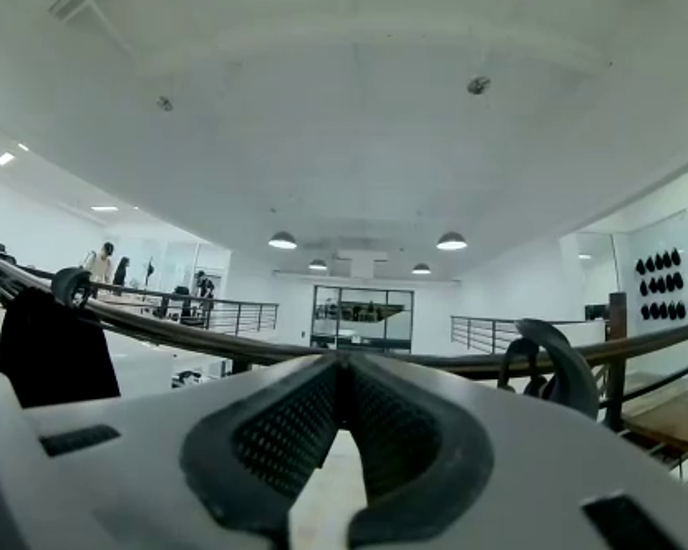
[request] Estimate the real-world distance between point (x=173, y=176) and point (x=256, y=151). A rough figure will do.
[reply] Just about 1.3 m.
[request] Next, the distance between point (x=403, y=75) and point (x=166, y=188). A rough figure will do.
[reply] approx 3.6 m
[request] distance from camera to point (x=256, y=151)? A rough figure will do.
[reply] About 3.4 m.
[request] How much further away from here is point (x=574, y=214) than point (x=403, y=75)? A rough figure will do.
[reply] It's 0.4 m deeper.
[request] Estimate depth: point (x=173, y=176). A rough figure will do.
[reply] 3.1 m.
[request] Please identify which of point (x=295, y=35) and point (x=484, y=128) is nearest the camera.
[reply] Point (x=295, y=35), I think.
[request] i need the depth for point (x=166, y=188)
A rough figure will do.
[reply] That's 3.1 m.
[request] how far point (x=484, y=128) from point (x=295, y=35)
A rough figure will do.
[reply] Roughly 2.5 m.
